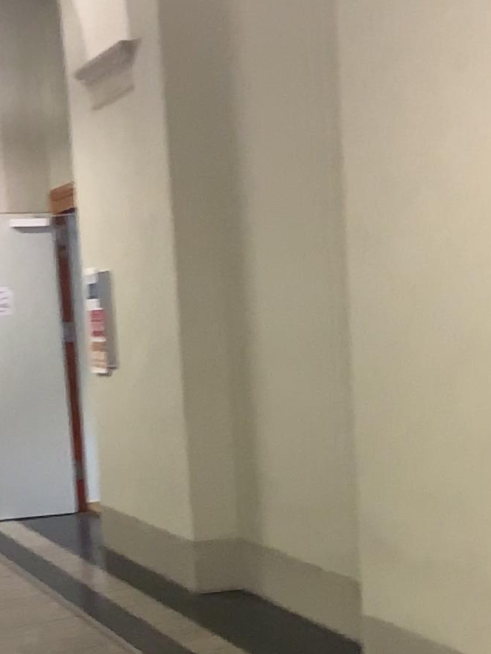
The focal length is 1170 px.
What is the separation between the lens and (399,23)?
4.26m

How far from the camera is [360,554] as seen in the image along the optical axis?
473 centimetres

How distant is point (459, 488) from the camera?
4.06 meters

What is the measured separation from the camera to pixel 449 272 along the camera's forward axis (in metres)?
4.07

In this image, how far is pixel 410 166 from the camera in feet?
13.9
